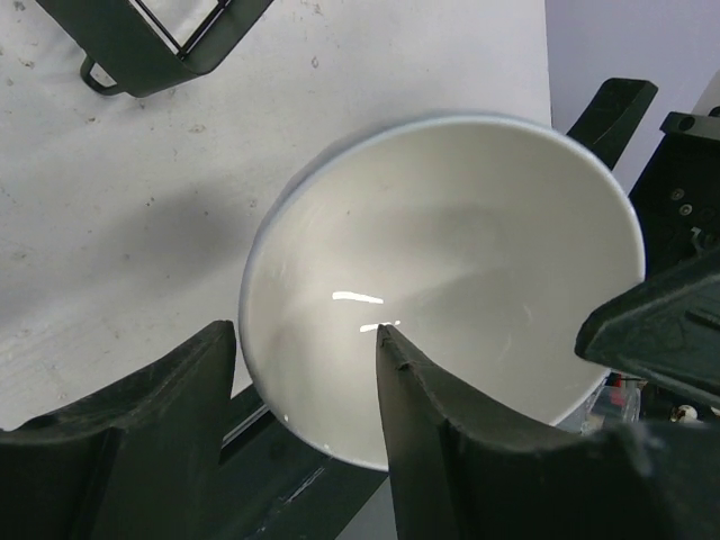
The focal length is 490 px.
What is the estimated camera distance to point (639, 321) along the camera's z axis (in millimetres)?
140

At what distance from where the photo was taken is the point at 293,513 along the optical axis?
0.34 meters

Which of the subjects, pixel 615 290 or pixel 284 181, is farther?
pixel 284 181

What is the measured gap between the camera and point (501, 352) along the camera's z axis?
0.571ft

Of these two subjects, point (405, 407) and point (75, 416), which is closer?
point (75, 416)

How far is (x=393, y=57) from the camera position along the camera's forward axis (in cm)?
38.2

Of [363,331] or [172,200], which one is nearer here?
[363,331]

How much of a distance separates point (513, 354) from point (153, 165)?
0.628 feet

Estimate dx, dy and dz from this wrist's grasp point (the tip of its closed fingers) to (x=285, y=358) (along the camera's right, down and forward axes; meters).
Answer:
(-0.007, 0.009, 0.003)

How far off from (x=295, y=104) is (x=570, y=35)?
50.6cm

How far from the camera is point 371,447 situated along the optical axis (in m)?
0.16

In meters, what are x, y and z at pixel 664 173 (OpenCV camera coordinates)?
(0.131, -0.042, 0.221)

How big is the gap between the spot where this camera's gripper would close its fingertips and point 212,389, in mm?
39

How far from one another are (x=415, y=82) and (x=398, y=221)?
28.6cm

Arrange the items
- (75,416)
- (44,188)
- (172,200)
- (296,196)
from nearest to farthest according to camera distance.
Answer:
(75,416)
(296,196)
(44,188)
(172,200)

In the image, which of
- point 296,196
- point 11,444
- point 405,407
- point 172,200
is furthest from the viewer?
point 172,200

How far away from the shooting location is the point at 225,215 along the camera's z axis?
0.28 m

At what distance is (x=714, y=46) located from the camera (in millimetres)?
581

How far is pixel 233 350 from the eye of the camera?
5.73 inches

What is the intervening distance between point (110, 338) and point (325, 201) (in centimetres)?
15.4

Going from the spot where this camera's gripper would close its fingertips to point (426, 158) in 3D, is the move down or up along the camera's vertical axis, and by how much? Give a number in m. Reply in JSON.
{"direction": "up", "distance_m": 0.050}

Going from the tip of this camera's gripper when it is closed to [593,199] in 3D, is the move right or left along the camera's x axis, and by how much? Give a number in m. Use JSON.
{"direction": "right", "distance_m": 0.081}

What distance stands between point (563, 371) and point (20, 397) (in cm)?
22.2

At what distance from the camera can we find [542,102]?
2.023 feet

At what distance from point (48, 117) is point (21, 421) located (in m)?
0.14

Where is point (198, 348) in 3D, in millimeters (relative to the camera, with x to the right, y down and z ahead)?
(-39, 19, 113)

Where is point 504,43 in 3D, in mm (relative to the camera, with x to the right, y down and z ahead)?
(150, -237, 523)
